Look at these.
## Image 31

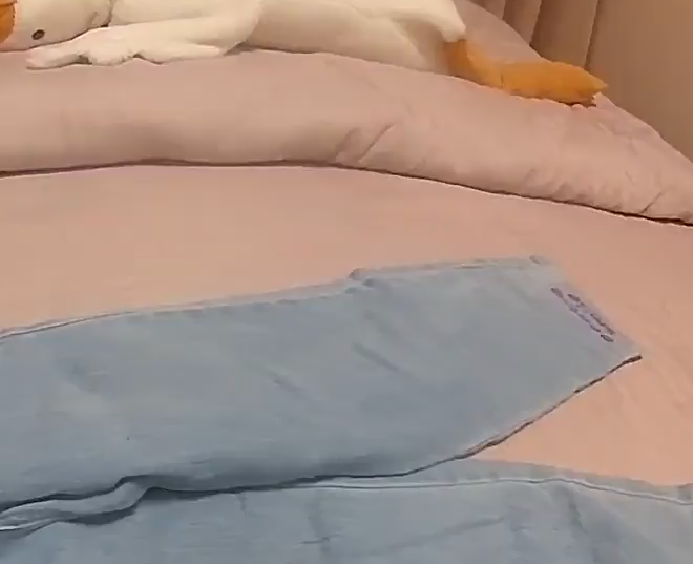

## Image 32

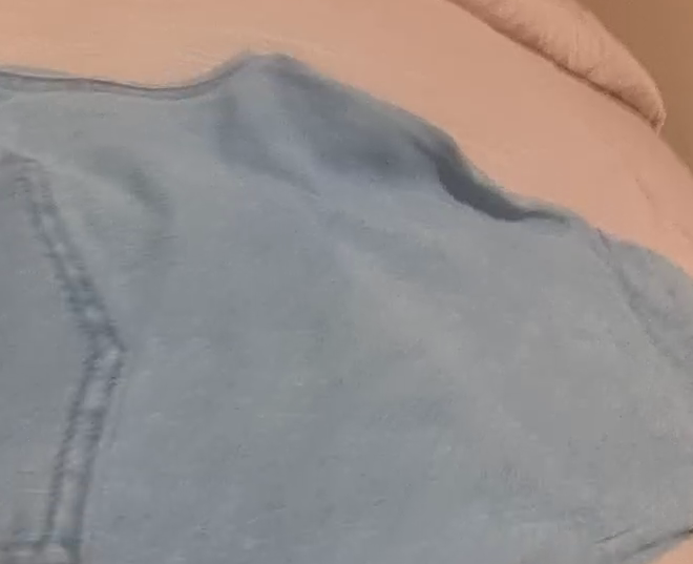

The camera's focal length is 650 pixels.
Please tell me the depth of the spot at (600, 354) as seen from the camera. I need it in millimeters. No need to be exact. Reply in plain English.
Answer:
Depth: 253 mm.
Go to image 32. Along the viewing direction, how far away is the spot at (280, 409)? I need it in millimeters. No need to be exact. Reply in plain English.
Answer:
Somewhere near 139 mm.
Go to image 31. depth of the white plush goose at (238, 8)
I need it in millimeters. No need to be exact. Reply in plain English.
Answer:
685 mm or so.
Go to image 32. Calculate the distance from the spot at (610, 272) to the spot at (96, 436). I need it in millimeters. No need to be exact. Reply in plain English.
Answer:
That's roughly 281 mm.
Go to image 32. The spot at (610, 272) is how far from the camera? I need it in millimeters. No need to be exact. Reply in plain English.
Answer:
I'd say 318 mm.
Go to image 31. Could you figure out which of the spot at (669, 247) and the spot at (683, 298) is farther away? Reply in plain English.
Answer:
I'd go with the spot at (669, 247).
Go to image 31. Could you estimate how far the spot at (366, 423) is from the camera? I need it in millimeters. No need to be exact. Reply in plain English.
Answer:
About 357 mm from the camera.
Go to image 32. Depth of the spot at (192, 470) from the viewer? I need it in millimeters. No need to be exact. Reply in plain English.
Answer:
Somewhere near 117 mm.
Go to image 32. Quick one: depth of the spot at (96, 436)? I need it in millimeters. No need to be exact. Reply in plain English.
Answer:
109 mm from the camera.
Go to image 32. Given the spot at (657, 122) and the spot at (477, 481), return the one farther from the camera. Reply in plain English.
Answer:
My answer is the spot at (657, 122).
